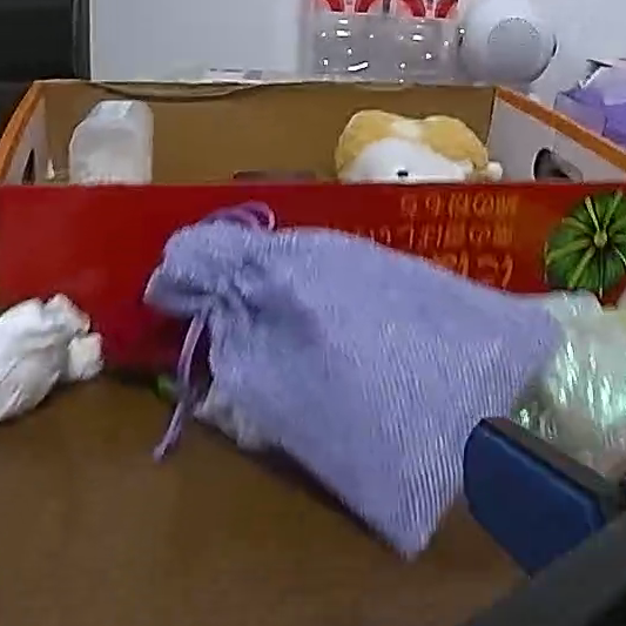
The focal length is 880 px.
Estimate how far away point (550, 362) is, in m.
0.273
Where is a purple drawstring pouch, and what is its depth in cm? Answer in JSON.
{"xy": [345, 351], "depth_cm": 26.8}
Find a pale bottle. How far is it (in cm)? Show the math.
Pixel: (116, 140)
Opposite edges: (69, 142), (153, 142)
Span in pixels = 153 - 69 = 84 px
True span ≈ 4.8 cm
Depth = focal length · true span / span in pixels = 880 · 4.8 / 84 = 50.3 cm
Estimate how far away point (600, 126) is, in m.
0.567
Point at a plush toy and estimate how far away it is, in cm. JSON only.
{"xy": [410, 146], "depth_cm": 51.4}
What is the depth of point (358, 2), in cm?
67.3
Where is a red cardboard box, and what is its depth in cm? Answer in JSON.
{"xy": [310, 234], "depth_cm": 30.6}
